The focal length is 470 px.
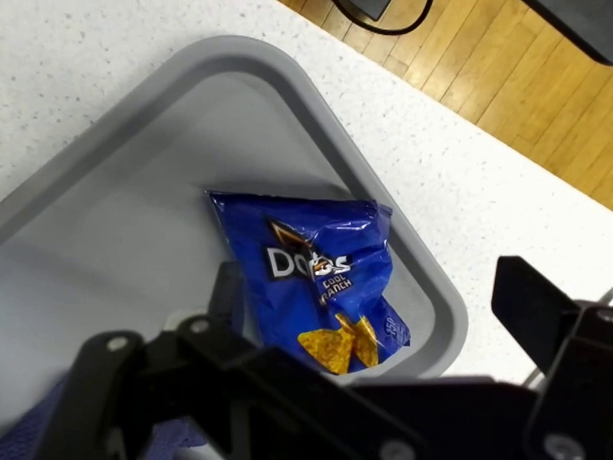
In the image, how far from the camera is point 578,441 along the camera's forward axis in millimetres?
72

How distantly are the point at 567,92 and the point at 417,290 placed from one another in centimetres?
109.4

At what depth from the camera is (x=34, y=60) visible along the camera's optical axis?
0.27 m

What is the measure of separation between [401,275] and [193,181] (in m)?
0.17

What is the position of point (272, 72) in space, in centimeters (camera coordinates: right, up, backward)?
(-2.0, 9.5, -28.0)

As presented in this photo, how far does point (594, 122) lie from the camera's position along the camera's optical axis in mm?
1249

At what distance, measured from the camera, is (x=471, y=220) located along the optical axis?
0.35 m

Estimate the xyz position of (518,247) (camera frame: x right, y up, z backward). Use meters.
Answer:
(0.159, -0.013, -0.362)

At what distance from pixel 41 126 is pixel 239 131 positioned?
0.13 meters

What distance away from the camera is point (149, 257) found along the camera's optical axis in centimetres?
32.7

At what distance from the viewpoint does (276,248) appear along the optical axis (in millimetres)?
289

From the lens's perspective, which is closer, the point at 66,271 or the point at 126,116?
the point at 126,116

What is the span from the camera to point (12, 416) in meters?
0.36

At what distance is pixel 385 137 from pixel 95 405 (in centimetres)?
26.8

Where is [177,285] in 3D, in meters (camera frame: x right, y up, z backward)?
(-0.094, -0.041, -0.337)

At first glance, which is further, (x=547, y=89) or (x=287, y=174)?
(x=547, y=89)

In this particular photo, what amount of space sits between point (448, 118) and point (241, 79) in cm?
14.1

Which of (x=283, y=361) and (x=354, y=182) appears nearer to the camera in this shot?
(x=283, y=361)

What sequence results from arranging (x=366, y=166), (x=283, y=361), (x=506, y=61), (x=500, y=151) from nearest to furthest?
(x=283, y=361) → (x=366, y=166) → (x=500, y=151) → (x=506, y=61)

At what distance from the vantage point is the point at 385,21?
112.1cm

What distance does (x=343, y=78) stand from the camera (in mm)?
300

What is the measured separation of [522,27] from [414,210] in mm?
1019

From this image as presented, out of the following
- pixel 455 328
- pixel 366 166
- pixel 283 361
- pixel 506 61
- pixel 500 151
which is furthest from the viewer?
pixel 506 61
